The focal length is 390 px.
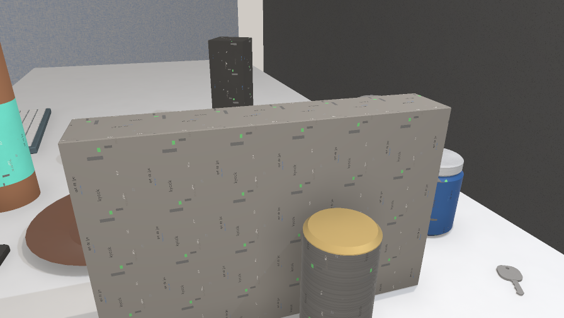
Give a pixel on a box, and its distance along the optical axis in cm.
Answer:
[231, 71], 76.3 cm

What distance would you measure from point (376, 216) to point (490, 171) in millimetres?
453

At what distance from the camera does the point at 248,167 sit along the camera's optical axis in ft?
1.022

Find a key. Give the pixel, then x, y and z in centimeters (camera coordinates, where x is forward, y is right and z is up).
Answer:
[511,276], at (44.3, 26.3, -13.5)

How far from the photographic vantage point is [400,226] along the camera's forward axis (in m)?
0.389

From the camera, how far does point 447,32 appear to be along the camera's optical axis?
771mm

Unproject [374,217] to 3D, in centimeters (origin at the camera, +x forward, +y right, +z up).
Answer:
(37.4, 9.0, -5.7)

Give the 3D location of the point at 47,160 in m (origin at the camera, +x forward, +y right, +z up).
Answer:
(0.737, -0.447, -0.003)

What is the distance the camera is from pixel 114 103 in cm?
111.4

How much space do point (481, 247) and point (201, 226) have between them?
0.376 meters

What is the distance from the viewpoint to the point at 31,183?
58.9 cm

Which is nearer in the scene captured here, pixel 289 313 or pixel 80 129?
pixel 80 129

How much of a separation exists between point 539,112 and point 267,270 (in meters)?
0.523

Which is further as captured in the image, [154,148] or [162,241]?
[162,241]

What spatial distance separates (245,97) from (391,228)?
48.5 cm

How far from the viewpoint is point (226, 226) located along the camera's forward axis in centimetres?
32.6

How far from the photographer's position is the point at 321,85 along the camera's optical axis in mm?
1343

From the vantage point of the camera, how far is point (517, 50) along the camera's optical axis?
634mm

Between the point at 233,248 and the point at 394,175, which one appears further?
the point at 394,175
